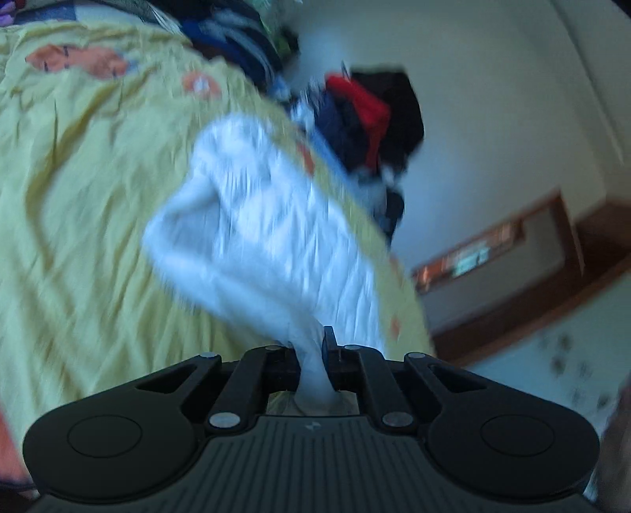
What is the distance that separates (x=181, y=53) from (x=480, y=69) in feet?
8.084

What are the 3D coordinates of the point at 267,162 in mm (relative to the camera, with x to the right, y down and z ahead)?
(-69, -152, 434)

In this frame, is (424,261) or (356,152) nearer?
(356,152)

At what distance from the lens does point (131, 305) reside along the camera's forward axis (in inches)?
8.01

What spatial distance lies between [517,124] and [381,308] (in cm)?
230.3

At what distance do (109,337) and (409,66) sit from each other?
8.644 feet

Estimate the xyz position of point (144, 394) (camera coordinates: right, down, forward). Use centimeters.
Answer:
(-4.4, 3.5, 6.3)

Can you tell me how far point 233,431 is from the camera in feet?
0.183

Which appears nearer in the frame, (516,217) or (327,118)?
(327,118)

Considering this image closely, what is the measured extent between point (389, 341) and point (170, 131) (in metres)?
0.647

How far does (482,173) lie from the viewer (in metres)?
2.080

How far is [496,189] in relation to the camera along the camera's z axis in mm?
2087

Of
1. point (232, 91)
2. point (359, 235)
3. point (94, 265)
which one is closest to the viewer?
point (94, 265)

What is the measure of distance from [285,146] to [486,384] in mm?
705

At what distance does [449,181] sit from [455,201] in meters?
0.179

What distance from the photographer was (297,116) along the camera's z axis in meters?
0.909

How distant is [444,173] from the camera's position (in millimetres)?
2165

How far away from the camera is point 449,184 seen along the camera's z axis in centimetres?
218.5

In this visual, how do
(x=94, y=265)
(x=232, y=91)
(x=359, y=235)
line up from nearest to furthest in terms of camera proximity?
(x=94, y=265) → (x=232, y=91) → (x=359, y=235)

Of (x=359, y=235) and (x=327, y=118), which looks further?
(x=327, y=118)

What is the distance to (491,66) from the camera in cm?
175.8

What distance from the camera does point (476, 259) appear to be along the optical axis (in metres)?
3.436

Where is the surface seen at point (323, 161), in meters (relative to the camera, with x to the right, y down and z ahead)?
(0.036, -0.329, 0.937)
